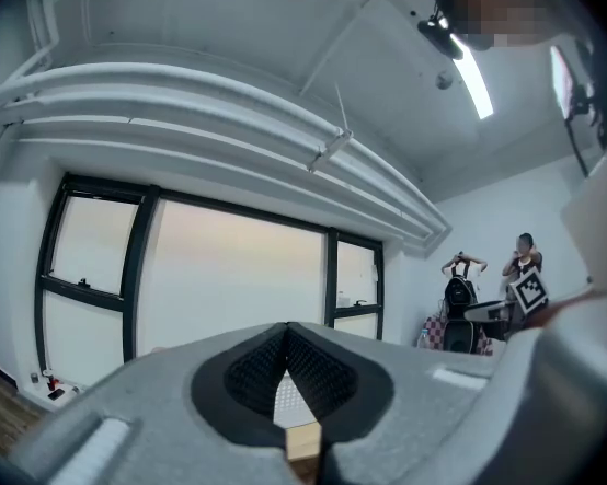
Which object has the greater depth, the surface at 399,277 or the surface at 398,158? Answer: the surface at 398,158
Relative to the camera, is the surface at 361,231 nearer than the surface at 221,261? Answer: nope
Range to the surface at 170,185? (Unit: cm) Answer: 95 centimeters
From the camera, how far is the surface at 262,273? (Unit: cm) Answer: 138 centimeters
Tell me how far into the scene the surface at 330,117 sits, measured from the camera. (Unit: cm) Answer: 163 centimeters
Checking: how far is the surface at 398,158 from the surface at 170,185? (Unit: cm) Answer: 308 centimeters
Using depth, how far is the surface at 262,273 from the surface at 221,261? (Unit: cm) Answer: 36 centimeters
